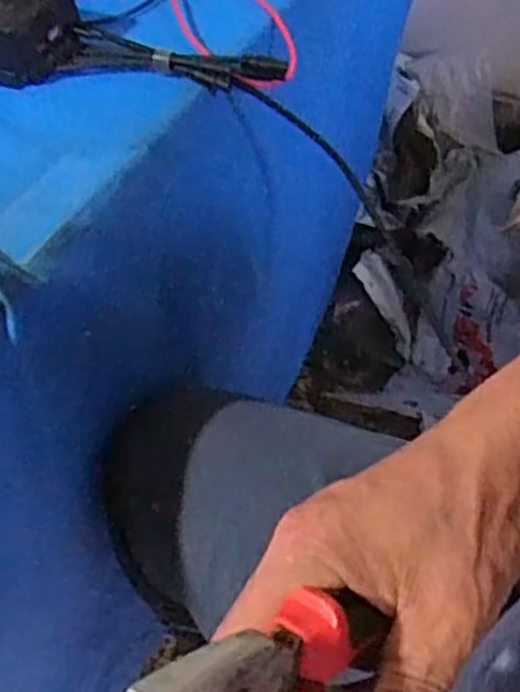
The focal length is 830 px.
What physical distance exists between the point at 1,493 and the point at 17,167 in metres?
0.20

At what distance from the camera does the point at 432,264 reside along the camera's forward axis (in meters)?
1.11

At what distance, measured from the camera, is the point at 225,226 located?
65.5 centimetres

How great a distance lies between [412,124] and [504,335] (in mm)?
299

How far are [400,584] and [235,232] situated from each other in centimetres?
44.6

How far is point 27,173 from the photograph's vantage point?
52.7 centimetres

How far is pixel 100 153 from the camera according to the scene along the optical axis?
53.8cm

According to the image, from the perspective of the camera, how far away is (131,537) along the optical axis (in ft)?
2.02

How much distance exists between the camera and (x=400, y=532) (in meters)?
0.26

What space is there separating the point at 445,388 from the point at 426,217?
231 millimetres

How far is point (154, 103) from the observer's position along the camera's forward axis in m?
0.57

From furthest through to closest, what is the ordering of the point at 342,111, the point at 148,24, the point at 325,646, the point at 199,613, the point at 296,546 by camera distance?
the point at 342,111
the point at 148,24
the point at 199,613
the point at 296,546
the point at 325,646

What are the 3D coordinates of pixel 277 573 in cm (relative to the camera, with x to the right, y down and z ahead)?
(0.6, 6.9, 26.3)

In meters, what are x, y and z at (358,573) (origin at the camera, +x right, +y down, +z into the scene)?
(0.031, 0.070, 0.263)

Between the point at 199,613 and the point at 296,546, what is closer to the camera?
the point at 296,546

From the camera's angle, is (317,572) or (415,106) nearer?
(317,572)

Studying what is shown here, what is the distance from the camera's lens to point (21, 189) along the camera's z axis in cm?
51.5

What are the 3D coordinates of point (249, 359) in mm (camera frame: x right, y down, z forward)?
(-8, 10, 701)

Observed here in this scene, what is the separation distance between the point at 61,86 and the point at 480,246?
66.7cm

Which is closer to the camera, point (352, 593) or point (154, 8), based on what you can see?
point (352, 593)

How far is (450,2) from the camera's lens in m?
0.98

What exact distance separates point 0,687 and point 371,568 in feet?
1.39

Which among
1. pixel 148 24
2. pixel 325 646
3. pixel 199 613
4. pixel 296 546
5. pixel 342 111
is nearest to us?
pixel 325 646
